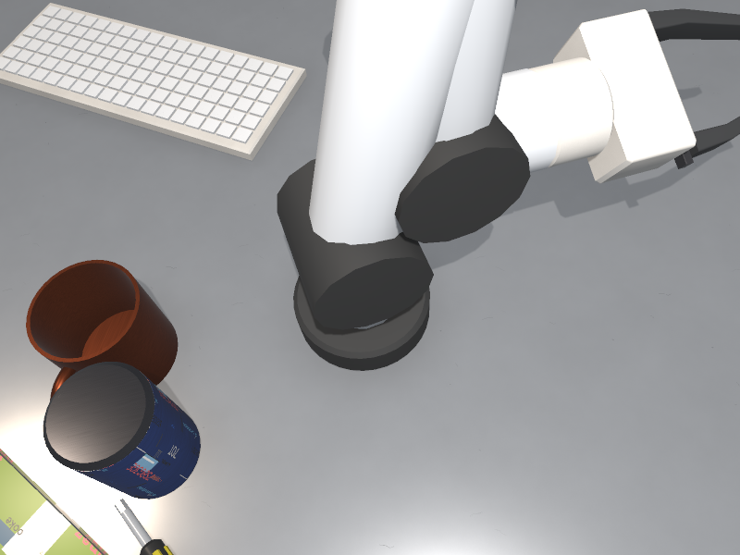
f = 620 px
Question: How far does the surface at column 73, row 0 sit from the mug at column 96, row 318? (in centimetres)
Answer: 48.2

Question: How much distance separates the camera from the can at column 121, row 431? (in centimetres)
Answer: 40.3

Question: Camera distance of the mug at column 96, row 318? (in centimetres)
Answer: 55.5

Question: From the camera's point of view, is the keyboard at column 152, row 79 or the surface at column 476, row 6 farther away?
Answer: keyboard at column 152, row 79

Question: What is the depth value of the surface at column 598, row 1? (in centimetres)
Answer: 73.3

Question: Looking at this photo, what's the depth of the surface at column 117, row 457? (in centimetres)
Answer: 39.7

